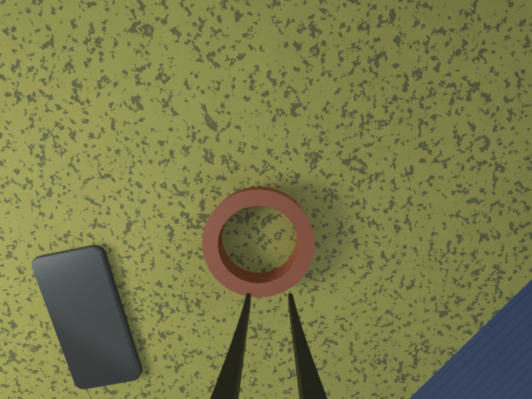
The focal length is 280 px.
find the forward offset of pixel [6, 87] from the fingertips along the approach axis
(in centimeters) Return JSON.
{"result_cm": 11.4}
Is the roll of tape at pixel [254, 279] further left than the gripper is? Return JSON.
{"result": true}
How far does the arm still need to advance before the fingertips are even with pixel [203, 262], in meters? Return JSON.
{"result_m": 0.121}
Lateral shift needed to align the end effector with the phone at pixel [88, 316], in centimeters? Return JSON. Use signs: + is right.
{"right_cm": -19.0}
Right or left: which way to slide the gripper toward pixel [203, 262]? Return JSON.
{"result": "left"}
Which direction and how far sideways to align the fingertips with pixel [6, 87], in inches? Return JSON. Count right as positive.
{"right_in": -9.8}
